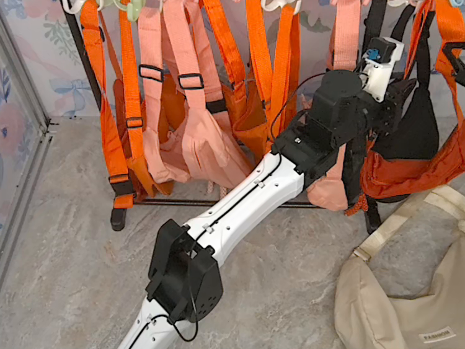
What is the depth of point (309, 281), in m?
0.95
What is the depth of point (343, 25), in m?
0.76
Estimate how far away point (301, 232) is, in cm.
102.7
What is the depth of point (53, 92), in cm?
120.0
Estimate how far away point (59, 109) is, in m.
1.25
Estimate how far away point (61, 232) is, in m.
1.03
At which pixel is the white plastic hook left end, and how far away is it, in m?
(84, 1), 0.756 m
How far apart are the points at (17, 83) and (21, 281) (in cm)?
47.9
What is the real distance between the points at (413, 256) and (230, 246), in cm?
54.6
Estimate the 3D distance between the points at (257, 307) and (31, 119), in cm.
78.0
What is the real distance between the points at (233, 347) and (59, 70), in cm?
77.7
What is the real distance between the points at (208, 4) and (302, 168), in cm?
32.7
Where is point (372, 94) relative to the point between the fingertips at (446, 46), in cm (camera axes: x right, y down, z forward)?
-13.0, 8.4, -3.5
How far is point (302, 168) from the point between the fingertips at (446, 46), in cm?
33.4
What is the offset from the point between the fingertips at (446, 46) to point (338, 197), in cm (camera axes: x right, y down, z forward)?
-13.8, 25.7, 16.8
